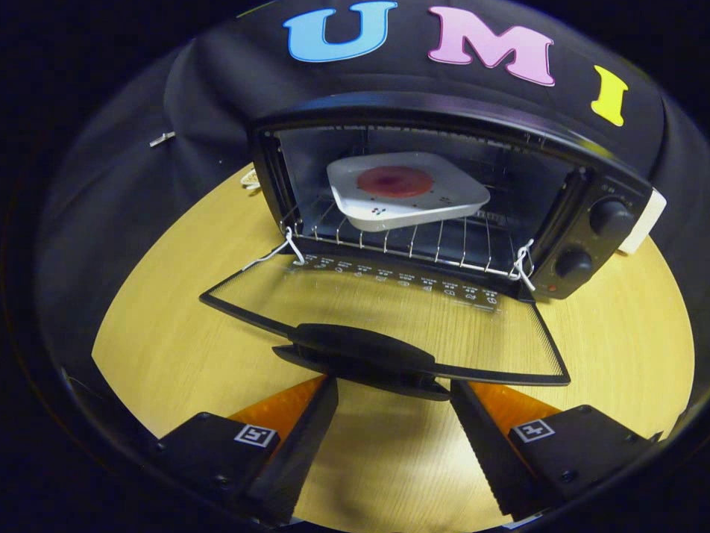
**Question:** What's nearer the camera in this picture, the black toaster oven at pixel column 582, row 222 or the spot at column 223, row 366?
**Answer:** black toaster oven at pixel column 582, row 222

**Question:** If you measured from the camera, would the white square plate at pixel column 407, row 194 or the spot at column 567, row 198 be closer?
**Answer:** spot at column 567, row 198

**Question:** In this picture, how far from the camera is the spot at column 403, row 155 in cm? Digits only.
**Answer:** 27.6

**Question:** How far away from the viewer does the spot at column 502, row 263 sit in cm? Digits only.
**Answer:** 19.6

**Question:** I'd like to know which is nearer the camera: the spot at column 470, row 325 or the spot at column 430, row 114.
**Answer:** spot at column 430, row 114

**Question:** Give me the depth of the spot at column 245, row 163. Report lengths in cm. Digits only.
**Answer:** 76.4

